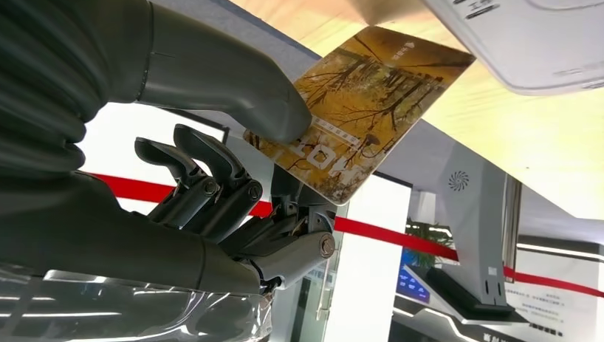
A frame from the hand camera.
The z-distance from the camera to the spot at pixel column 491, row 61 is 11.7 cm.
The camera is separated from the spot at pixel column 527, row 82 by 12.5 cm.
The spot at pixel column 541, row 54 sits 10.7 cm from the camera.
The camera sees the spot at pixel column 551, row 82 at a depth of 12.3 cm.
The straight-line distance between the spot at pixel column 554, row 15 and the spot at pixel column 551, row 82 is 4.3 cm.
Seen from the camera, the spot at pixel column 554, row 15 lies at a depth of 9.0 cm.
From where the picture was taken, the spot at pixel column 531, row 67 is about 11.6 cm away.
